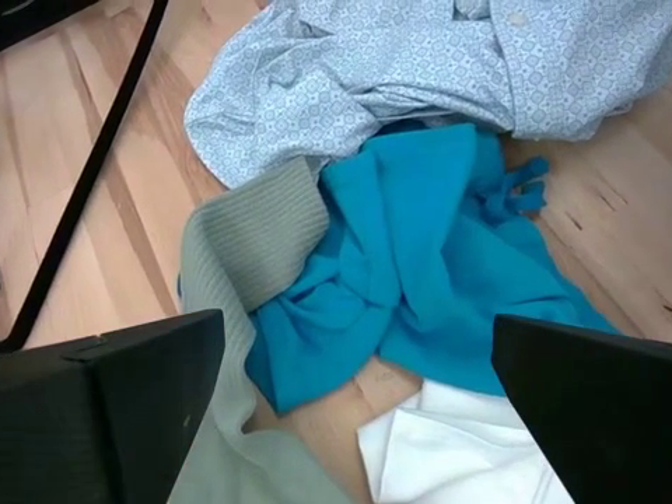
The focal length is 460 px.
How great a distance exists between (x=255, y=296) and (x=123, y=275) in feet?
0.371

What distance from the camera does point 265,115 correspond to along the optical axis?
0.858 feet

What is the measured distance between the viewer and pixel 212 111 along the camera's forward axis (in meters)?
0.274

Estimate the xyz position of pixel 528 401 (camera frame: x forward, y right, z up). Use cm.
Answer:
(9.0, 3.8, -2.9)

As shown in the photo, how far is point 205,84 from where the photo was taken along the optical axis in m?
0.285

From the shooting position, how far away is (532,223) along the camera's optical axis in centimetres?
28.9

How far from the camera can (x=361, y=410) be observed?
278 millimetres

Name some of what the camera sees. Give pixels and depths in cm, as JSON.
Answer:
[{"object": "pale blue-white shirt", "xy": [455, 70], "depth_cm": 20.8}, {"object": "bright blue cloth", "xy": [406, 266], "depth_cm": 26.2}, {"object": "grey ribbed cloth", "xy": [240, 280], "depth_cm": 29.8}]

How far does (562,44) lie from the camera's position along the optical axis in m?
0.189

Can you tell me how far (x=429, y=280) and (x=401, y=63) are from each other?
0.372 ft

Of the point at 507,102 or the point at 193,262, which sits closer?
the point at 507,102

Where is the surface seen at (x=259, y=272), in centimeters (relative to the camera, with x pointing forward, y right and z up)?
(30.2, -5.1, -1.4)

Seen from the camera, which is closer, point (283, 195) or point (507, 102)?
point (507, 102)

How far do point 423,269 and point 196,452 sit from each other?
177mm

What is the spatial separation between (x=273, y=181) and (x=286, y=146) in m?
0.029

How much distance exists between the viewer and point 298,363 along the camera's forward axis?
0.935 feet

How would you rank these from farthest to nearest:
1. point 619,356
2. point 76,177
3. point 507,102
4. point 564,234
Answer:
1. point 76,177
2. point 564,234
3. point 507,102
4. point 619,356

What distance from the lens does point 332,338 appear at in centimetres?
28.5
